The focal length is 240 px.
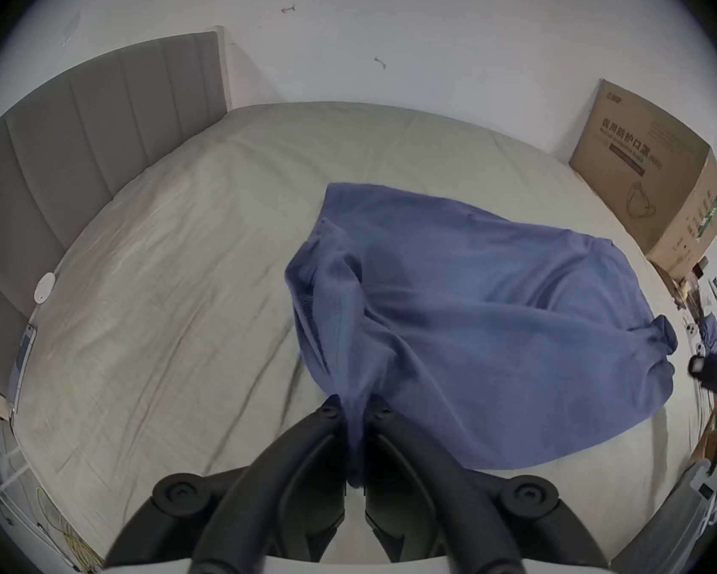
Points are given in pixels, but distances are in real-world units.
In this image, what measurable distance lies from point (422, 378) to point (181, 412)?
0.598 ft

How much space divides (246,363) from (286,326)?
4.4cm

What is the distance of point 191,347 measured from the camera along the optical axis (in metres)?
0.169

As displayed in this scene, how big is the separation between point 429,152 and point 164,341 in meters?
0.527

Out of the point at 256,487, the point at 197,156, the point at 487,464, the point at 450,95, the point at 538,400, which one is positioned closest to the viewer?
the point at 256,487

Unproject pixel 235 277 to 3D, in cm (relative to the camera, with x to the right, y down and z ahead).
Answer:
(-11.9, -1.0, 21.5)

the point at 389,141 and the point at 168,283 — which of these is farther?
the point at 389,141

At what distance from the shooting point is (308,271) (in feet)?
0.611

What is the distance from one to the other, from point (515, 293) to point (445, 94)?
2.852 ft

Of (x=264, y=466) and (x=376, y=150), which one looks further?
(x=376, y=150)

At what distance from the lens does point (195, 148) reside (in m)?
0.439

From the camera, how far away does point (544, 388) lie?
0.154 metres

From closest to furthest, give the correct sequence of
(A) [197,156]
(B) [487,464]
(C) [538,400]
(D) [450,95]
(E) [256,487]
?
(E) [256,487] < (B) [487,464] < (C) [538,400] < (A) [197,156] < (D) [450,95]

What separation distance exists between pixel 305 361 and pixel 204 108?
90.0cm

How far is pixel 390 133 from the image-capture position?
19.19 inches

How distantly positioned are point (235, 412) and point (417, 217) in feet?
0.879

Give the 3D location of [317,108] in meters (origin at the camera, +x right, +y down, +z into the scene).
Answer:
(-0.131, -0.583, 0.644)

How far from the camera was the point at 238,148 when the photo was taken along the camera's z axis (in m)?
0.410

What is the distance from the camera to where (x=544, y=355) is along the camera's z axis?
0.552ft

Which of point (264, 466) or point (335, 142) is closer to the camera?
point (264, 466)

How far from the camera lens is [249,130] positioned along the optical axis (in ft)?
1.624

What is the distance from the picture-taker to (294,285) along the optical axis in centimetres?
18.1

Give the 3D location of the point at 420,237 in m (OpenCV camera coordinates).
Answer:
(0.068, -0.054, 0.256)
